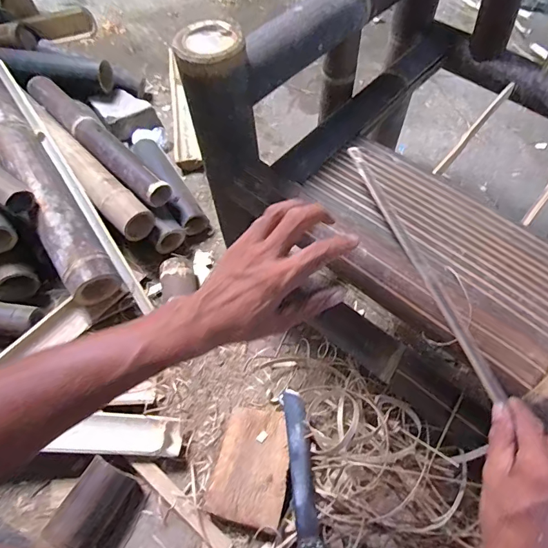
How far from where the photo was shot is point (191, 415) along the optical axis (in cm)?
72.9

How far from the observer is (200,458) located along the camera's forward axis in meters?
0.686

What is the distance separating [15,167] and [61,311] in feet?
0.940

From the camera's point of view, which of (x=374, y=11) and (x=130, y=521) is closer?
(x=374, y=11)

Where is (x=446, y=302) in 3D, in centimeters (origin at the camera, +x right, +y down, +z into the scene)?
(18.8, 3.0, 43.7)

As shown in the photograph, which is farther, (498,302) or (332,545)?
(332,545)

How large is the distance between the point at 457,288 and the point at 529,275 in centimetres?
10.0

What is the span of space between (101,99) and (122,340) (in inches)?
35.00

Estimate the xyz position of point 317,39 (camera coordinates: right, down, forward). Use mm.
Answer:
(56, -293, 511)

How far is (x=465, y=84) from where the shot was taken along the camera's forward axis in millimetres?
1170

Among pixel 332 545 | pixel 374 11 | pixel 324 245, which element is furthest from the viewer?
pixel 332 545

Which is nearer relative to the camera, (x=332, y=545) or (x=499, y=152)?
(x=332, y=545)

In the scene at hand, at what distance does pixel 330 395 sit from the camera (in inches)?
27.63

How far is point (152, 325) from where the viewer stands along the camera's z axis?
0.378m

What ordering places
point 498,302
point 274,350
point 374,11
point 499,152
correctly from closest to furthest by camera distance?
point 498,302 < point 374,11 < point 274,350 < point 499,152

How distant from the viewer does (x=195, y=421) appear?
725 mm

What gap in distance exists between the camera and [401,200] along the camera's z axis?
50.5cm

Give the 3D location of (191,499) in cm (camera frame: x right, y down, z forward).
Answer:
(-11.7, 33.0, 63.0)

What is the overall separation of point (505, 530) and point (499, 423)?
0.284 feet

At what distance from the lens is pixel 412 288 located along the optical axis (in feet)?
1.509

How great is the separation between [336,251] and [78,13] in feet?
3.447

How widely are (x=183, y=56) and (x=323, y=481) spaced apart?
619 mm

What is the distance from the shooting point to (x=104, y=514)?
61.7cm
